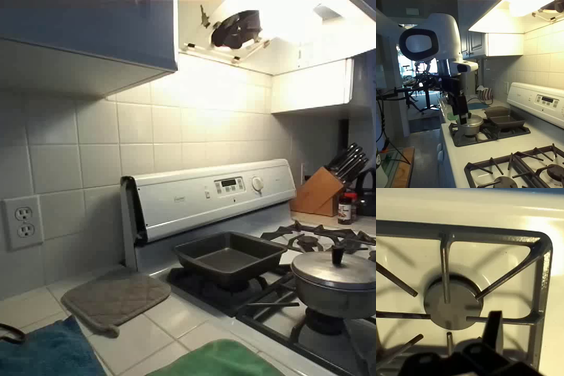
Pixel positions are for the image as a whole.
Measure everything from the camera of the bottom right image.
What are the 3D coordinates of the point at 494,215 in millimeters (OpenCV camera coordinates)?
(30, -80, 342)

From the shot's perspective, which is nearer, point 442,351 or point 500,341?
point 500,341

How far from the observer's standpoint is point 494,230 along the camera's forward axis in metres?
0.35

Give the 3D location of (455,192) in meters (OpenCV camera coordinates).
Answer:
(-0.016, -0.103, 0.337)

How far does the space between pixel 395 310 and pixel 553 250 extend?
0.800 ft

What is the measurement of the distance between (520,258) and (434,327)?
6.66 inches

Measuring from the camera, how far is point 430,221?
0.36m

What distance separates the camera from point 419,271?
1.343ft

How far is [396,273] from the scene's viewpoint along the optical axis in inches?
16.43

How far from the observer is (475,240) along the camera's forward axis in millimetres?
363

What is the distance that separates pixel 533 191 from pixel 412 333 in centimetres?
27.6

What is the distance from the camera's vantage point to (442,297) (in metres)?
0.41

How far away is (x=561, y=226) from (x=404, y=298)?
0.798ft

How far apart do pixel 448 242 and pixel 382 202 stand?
0.09 meters

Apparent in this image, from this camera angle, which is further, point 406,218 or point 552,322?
point 552,322

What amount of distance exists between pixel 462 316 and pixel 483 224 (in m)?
0.14

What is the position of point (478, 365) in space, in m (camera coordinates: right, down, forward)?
(0.003, 0.031, 0.106)

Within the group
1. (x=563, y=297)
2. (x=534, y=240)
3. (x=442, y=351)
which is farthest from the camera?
(x=442, y=351)

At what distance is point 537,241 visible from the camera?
1.139ft

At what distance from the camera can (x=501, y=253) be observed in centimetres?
37.5

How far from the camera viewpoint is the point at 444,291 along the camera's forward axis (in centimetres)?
38.7

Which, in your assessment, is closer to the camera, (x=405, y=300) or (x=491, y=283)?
(x=491, y=283)

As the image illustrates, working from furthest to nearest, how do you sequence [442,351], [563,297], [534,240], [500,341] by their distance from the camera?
1. [442,351]
2. [563,297]
3. [534,240]
4. [500,341]
